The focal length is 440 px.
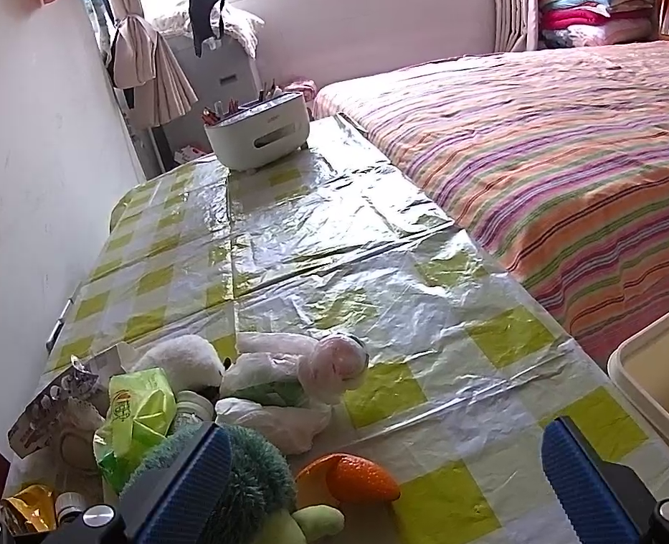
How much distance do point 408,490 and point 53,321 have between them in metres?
0.861

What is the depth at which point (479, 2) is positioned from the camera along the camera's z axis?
2545 millimetres

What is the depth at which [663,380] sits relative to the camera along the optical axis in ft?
0.935

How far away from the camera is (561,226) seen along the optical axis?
1.482 feet

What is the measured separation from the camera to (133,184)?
5.072 ft

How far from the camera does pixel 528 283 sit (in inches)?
17.03

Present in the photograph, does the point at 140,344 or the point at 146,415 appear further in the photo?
the point at 140,344

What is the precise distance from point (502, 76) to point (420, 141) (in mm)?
594

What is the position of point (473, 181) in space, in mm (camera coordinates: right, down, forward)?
(194, -130, 592)

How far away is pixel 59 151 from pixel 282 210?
81.2 cm

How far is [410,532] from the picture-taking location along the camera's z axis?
8.52 inches

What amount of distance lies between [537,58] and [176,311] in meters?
1.544

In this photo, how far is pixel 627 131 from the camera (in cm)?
61.9

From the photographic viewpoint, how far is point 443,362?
32.3 centimetres

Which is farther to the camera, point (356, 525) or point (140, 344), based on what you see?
point (140, 344)

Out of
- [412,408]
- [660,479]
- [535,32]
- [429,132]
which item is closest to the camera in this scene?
[660,479]

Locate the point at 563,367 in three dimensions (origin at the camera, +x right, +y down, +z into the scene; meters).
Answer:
(0.165, 0.068, 0.281)

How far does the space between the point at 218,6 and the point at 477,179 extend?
1790 mm

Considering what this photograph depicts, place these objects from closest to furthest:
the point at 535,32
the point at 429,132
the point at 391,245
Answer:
the point at 391,245, the point at 429,132, the point at 535,32

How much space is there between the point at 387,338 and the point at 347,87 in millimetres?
1345

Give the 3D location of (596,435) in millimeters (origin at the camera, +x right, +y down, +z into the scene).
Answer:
(164, 102, 227)

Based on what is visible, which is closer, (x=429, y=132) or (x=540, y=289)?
(x=540, y=289)

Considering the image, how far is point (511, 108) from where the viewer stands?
82.5 centimetres
